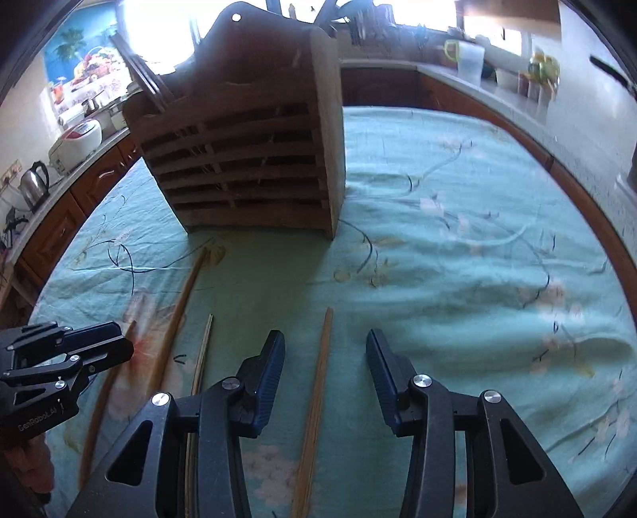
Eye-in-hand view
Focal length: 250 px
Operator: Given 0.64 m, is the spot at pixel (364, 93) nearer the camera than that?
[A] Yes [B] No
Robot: B
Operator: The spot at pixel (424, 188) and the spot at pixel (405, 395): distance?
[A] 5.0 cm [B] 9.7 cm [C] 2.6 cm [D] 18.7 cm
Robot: D
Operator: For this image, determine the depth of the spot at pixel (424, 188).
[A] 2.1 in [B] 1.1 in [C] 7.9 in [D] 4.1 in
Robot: C
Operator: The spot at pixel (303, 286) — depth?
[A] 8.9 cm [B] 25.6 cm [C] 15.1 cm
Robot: C
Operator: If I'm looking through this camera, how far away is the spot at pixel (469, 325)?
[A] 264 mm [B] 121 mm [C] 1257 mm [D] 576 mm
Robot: B
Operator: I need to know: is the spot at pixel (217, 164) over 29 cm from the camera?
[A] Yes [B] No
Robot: B
